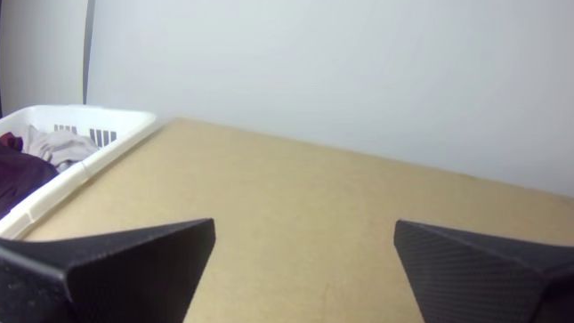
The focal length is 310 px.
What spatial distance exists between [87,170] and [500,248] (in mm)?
372

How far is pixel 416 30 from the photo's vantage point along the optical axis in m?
0.566

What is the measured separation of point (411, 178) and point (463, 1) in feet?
1.387

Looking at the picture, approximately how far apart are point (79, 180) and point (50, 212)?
0.059m

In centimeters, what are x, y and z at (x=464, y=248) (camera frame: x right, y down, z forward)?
(4.4, 2.2, 6.5)

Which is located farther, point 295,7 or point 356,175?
point 295,7

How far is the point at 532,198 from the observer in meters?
0.463

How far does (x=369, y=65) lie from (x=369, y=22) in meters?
0.092

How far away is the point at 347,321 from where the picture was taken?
206 millimetres

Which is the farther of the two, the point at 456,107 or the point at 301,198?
the point at 456,107

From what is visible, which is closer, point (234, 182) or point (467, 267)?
point (467, 267)

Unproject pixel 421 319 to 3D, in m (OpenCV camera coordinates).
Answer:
(0.107, 0.131, 0.209)

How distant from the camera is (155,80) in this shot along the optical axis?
0.678 metres

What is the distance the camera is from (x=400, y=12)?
55.5 cm

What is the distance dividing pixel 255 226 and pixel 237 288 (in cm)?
8.1

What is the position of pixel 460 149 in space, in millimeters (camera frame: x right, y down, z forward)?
(417, -25, 657)

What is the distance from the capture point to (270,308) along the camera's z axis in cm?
20.9

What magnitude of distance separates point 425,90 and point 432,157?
16.5cm

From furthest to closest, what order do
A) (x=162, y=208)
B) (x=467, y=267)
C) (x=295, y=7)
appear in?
(x=295, y=7) → (x=162, y=208) → (x=467, y=267)

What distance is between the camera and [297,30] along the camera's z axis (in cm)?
59.9

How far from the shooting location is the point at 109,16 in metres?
0.625

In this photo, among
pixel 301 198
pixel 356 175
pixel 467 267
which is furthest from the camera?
pixel 356 175

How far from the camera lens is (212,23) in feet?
2.009
